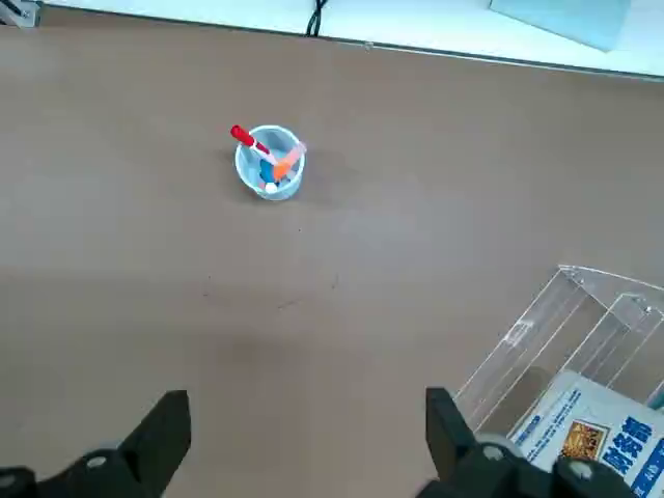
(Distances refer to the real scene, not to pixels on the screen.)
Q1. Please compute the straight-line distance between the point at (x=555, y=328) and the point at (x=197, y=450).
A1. Approx. 59.3 cm

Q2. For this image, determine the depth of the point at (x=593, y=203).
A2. Approx. 64.4 cm

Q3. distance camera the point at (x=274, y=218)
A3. Approx. 62.3 cm

